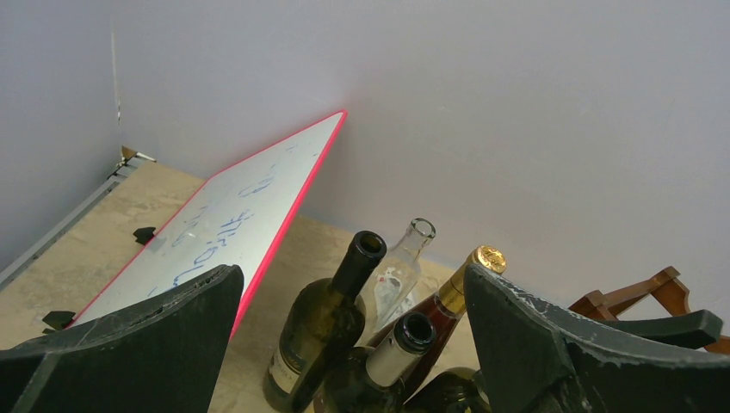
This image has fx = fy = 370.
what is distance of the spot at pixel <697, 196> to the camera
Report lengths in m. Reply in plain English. The spot at pixel <697, 196> lies at roughly 0.579 metres from the camera.
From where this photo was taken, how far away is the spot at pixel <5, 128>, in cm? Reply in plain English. From the lens, the spot at pixel <5, 128> is about 42.2 centimetres away.
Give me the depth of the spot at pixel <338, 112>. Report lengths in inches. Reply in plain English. The spot at pixel <338, 112> lies at roughly 22.3 inches from the camera.
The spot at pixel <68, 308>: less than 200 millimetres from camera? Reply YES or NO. NO
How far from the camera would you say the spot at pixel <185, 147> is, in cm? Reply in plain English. Along the camera's viewing axis, the spot at pixel <185, 147> is 64.9 centimetres out.
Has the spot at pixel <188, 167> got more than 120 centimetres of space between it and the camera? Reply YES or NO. NO
